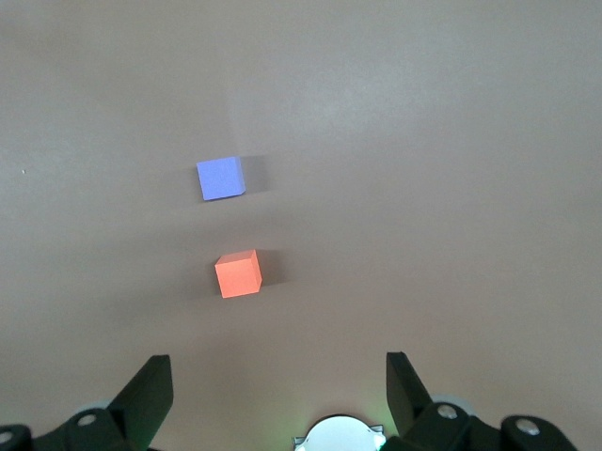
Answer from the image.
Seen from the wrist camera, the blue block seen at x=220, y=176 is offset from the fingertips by 11 cm left.
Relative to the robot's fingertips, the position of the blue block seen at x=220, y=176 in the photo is higher.
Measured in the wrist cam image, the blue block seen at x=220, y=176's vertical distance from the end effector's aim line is 9 cm up.
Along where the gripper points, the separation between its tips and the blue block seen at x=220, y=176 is 42 cm.
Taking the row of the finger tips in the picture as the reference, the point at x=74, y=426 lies below it.
